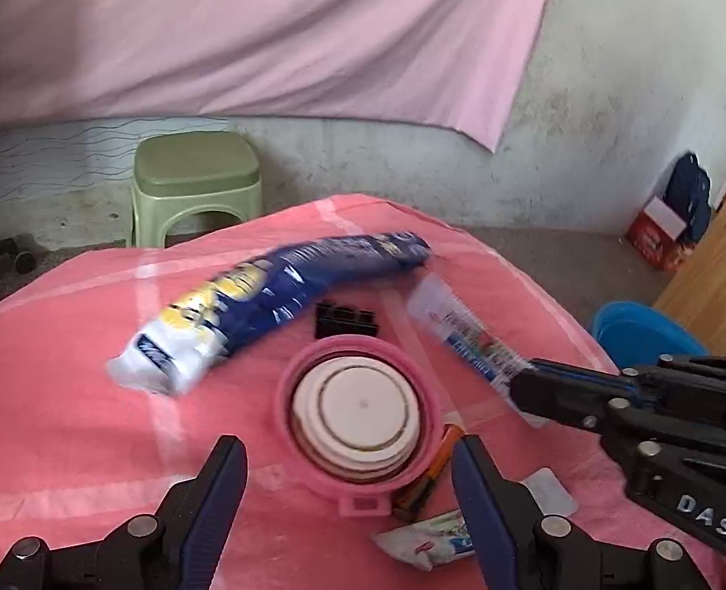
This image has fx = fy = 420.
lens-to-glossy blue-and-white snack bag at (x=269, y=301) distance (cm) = 14.1
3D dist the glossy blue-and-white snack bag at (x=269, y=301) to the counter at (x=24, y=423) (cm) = 9.7
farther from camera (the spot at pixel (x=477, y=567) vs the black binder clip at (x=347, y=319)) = black binder clip at (x=347, y=319)
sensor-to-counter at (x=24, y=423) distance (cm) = 9.9
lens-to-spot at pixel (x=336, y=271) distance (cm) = 15.8
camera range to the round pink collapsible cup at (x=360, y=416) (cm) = 12.2
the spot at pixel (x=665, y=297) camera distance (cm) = 63.7
